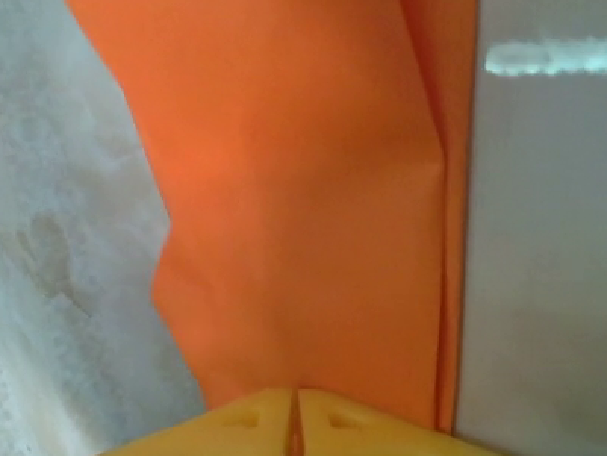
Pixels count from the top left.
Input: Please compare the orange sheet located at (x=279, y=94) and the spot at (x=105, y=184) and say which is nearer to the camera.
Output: orange sheet located at (x=279, y=94)
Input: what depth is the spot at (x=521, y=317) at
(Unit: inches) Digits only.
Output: 2.5
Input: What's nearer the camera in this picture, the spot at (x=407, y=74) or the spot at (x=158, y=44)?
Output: spot at (x=407, y=74)
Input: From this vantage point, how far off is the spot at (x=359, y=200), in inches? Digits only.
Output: 3.0
